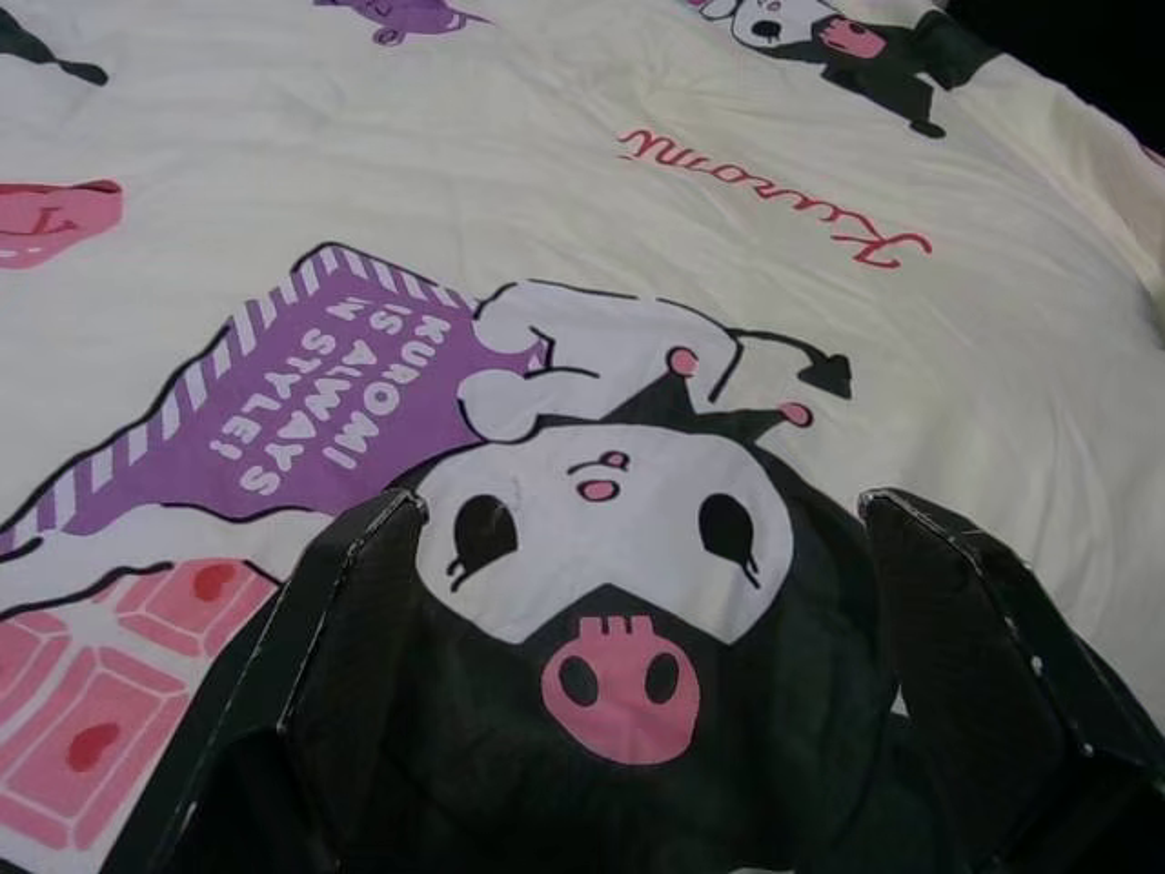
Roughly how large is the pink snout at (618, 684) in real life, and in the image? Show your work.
Real size ≈ 3.5 cm
Endpoints: (572, 639), (683, 749)
Size in the image = sqrt((683 - 572)^2 + (749 - 639)^2) = 156 px
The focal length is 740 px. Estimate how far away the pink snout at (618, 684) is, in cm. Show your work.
Depth = focal length * real size / size in the image = 740 * 3.5 / 156 = 16.6 cm
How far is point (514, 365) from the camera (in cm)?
22.9
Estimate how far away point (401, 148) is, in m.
0.325
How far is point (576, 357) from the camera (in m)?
0.236
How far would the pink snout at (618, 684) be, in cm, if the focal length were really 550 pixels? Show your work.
Depth = focal length * real size / size in the image = 550 * 3.5 / 156 = 12.3 cm
